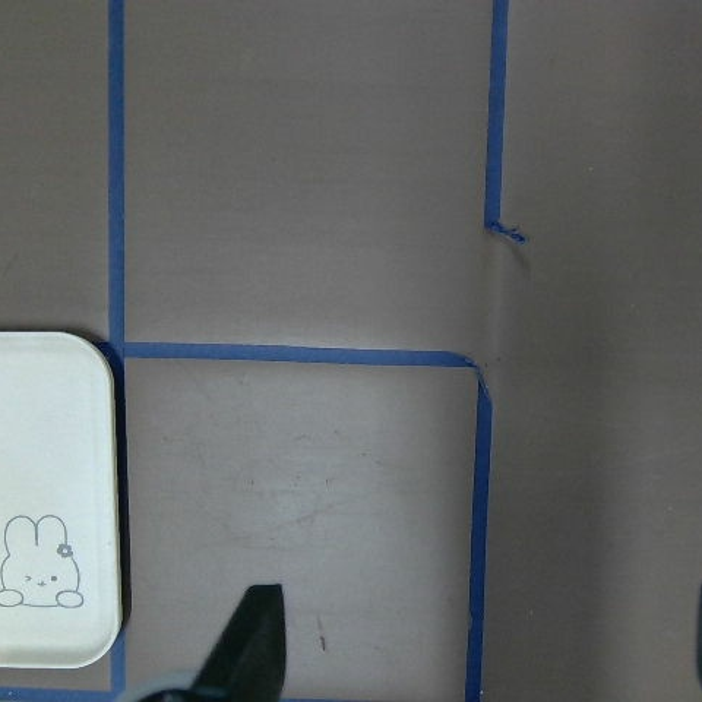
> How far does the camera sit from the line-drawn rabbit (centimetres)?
45.0 cm
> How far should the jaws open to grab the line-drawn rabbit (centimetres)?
4.8 cm
